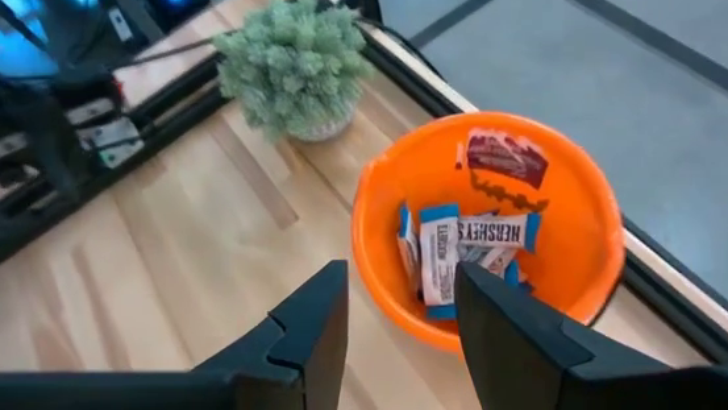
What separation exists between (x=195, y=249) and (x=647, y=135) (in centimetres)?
139.8

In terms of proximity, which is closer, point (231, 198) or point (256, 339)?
point (256, 339)

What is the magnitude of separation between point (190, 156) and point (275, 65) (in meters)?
0.210

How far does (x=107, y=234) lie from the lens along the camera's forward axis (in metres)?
0.510

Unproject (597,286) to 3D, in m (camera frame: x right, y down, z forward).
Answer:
(0.134, 0.047, 0.242)

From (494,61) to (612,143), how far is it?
516 mm

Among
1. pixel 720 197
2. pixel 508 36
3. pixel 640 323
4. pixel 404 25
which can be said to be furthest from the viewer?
pixel 404 25

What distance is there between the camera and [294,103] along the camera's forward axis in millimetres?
417

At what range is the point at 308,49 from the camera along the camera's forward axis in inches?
15.71

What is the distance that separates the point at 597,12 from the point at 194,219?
1.702 m

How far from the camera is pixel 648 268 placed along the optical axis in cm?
35.5

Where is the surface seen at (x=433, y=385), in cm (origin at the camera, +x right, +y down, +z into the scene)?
(6.0, 15.4, 36.2)

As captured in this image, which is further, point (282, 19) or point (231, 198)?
point (231, 198)

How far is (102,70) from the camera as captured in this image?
34.0 cm

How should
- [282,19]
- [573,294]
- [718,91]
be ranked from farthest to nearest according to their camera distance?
[718,91] → [282,19] → [573,294]

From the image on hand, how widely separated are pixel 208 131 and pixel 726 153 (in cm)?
145.7

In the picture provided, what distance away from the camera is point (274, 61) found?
386mm

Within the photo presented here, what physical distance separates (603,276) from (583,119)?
1.334 meters

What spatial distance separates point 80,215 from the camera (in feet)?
1.742

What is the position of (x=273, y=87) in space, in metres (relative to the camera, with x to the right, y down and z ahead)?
(-0.087, -0.113, 0.416)

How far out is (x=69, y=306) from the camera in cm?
47.5

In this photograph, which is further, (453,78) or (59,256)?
(453,78)

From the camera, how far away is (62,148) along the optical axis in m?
0.315
